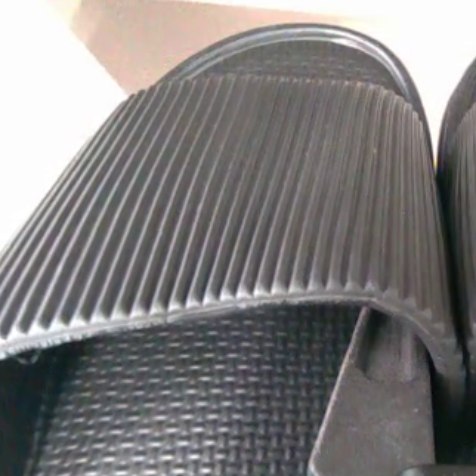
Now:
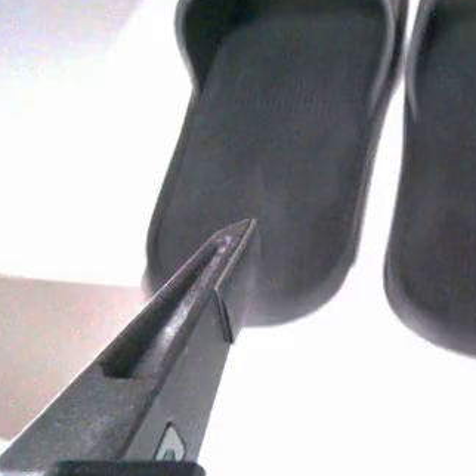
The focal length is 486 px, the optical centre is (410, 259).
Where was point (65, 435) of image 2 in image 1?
on the gripper
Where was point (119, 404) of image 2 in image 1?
on the gripper
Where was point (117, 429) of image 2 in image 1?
on the gripper
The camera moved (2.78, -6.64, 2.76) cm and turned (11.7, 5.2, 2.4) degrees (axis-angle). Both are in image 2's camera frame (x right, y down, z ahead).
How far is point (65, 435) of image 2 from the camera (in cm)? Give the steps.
In image 1: it moves with the camera, so can't triangulate
Estimated depth ≈ 6.4 cm
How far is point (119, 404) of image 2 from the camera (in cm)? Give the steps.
In image 1: it moves with the camera, so can't triangulate
Estimated depth ≈ 6.8 cm
